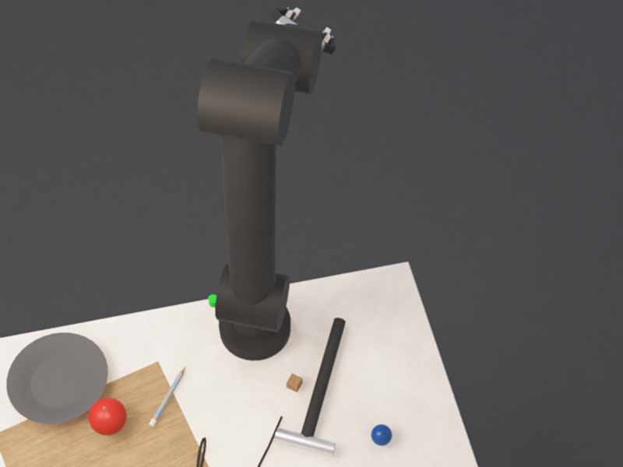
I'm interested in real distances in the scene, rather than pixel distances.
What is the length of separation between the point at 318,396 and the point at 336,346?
0.113 meters

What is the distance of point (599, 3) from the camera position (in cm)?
372.5

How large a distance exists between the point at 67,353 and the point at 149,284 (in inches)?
45.17

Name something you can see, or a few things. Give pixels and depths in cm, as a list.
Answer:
- plate (57,377): 178.3 cm
- block (294,382): 176.6 cm

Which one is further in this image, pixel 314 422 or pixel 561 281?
pixel 561 281

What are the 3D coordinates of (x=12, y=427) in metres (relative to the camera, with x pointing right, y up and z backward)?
(-0.556, -0.361, -1.729)

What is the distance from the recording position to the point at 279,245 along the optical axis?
304.7 cm

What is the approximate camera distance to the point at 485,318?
2.908 m

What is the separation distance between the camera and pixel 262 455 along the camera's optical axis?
5.589 feet

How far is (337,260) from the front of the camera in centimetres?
301.9

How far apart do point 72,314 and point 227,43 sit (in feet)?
4.119

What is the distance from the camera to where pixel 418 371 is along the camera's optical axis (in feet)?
5.936

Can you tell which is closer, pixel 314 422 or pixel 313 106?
pixel 314 422

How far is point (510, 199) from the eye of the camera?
3.169 m

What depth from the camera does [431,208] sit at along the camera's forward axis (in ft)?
10.311

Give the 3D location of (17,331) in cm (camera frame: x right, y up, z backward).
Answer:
(-90.2, -30.0, -285.3)

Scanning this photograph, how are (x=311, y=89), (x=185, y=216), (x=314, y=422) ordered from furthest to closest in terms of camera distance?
(x=185, y=216) → (x=314, y=422) → (x=311, y=89)

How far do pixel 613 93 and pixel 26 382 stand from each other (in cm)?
249.9
